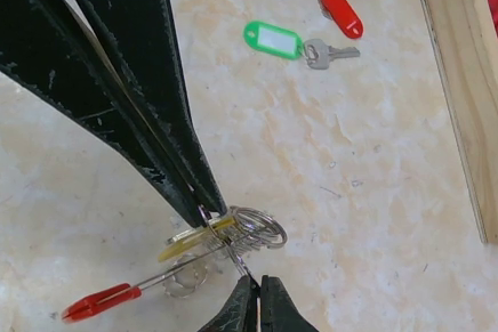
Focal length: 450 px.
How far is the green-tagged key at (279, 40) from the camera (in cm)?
35.1
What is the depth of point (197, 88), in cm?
31.0
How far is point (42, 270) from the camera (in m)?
0.255
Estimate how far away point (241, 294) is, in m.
0.122
